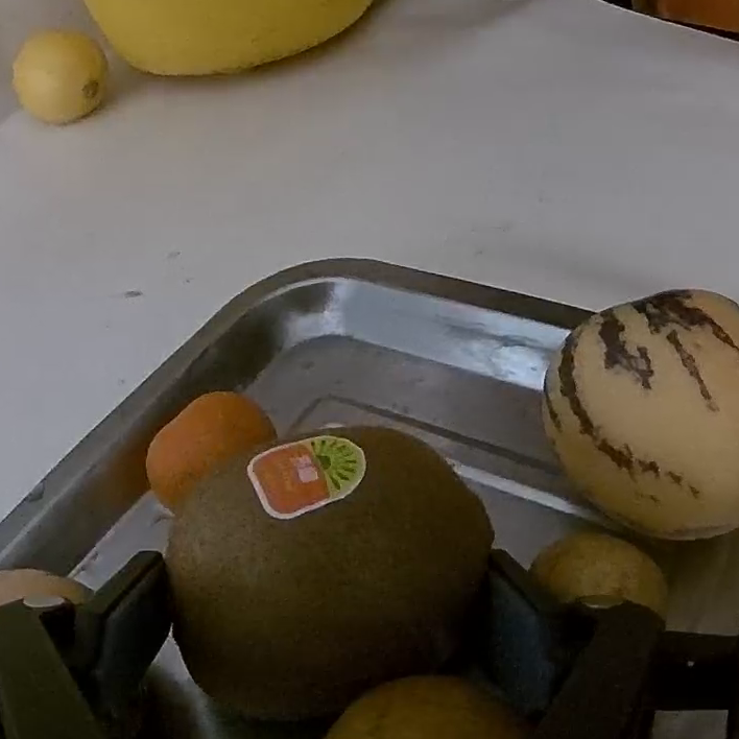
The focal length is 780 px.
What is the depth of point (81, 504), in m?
0.20
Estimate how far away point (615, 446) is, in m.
0.14
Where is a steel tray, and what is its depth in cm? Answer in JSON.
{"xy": [311, 310], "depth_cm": 24.4}
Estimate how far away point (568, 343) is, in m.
0.16
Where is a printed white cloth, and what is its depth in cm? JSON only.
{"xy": [206, 183], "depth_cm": 33.3}
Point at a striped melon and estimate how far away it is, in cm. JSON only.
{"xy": [667, 423], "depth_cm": 13.7}
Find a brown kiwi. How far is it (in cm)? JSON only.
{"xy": [328, 581], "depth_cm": 11.4}
